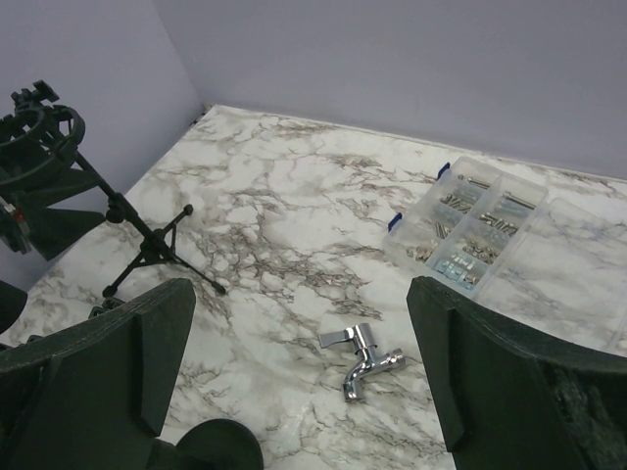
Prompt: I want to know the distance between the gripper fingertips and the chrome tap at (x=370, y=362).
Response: About 13 in.

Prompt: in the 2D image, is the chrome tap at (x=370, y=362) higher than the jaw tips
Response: No.

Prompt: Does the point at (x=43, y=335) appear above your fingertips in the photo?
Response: No.

